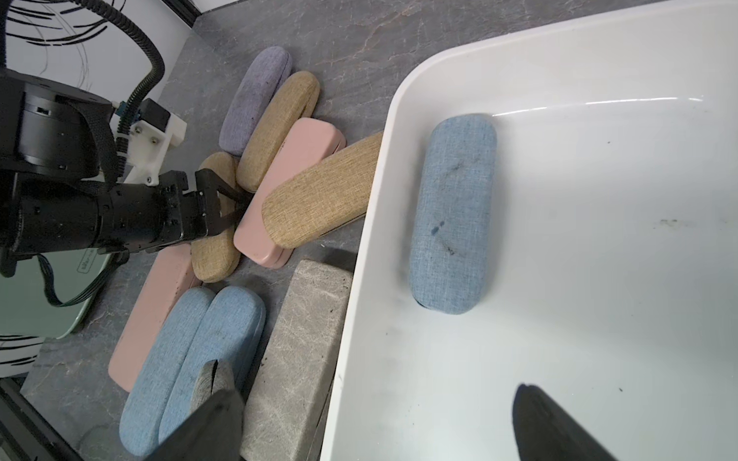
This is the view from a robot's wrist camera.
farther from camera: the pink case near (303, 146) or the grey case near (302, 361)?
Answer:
The pink case sits farther back.
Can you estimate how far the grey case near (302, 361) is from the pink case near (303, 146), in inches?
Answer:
Somewhere around 8 inches.
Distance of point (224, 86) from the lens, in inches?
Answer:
Looks like 22 inches.
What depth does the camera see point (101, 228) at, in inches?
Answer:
It's about 11 inches away.
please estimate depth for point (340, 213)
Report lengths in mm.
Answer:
It's 303 millimetres away.
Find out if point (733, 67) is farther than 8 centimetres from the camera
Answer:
Yep
